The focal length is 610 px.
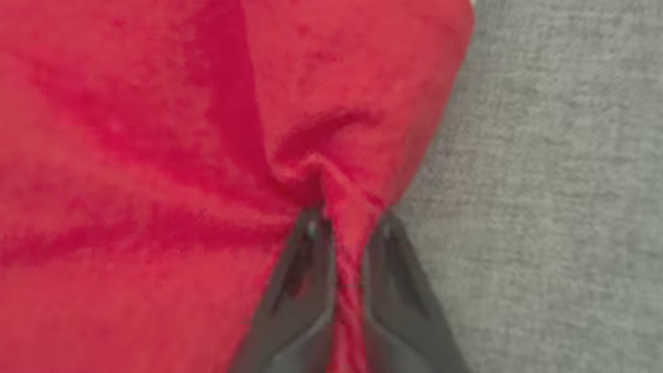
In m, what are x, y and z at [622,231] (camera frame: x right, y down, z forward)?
(0.042, 0.006, 0.088)

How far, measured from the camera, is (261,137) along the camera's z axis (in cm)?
9.7

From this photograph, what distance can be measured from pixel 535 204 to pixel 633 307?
0.77 inches

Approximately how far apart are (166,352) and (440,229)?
0.044 m

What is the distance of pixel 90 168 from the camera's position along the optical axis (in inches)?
3.94

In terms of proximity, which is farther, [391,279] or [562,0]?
[562,0]

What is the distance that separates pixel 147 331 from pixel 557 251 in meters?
0.060

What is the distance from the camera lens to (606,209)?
0.296 ft

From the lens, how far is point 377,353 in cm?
7.4

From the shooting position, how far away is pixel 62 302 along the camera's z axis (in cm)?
9.3

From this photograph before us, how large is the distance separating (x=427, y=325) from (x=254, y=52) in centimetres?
4.9

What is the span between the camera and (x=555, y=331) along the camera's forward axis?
0.273ft

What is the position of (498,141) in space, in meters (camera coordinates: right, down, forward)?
(0.027, -0.007, 0.099)

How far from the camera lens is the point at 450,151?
10.0 centimetres

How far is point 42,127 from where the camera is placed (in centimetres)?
10.4

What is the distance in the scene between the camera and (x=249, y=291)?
92 mm

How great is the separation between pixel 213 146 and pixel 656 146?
0.069m

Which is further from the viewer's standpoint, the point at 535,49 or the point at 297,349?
the point at 535,49

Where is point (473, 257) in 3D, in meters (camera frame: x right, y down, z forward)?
(0.021, 0.010, 0.090)

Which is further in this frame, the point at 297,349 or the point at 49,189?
the point at 49,189

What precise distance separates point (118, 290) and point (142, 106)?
3.0 cm
